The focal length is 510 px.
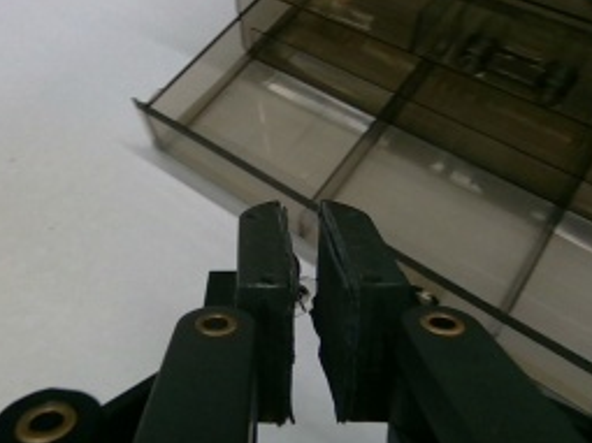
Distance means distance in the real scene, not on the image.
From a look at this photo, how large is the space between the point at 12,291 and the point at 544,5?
7.84 inches

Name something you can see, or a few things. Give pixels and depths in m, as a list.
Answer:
- drawer [414, 165]: 0.206 m

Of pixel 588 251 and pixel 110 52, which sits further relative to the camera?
pixel 110 52

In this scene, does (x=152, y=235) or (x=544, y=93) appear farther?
(x=152, y=235)

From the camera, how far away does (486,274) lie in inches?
7.19

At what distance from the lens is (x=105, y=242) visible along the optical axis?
0.626 feet

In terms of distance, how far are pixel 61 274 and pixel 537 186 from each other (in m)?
0.182

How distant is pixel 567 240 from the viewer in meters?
0.190

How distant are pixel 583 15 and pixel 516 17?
18 millimetres

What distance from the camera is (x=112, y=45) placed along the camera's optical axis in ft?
0.812

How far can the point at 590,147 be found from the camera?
0.566 ft

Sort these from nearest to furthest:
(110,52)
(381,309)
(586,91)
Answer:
(381,309) < (586,91) < (110,52)

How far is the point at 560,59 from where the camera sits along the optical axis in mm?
156

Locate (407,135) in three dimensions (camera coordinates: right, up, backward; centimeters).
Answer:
(4.6, 3.6, -21.4)

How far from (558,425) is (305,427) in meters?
0.116

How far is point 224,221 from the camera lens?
0.195 m

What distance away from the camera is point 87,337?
17.2cm

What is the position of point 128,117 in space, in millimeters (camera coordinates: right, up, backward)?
(-76, 48, -223)
